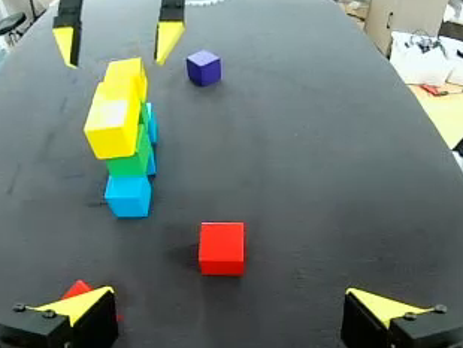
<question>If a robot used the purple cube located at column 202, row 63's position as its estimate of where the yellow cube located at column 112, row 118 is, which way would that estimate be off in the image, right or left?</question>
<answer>right</answer>
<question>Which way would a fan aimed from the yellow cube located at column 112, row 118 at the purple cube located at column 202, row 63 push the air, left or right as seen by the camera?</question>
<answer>right</answer>
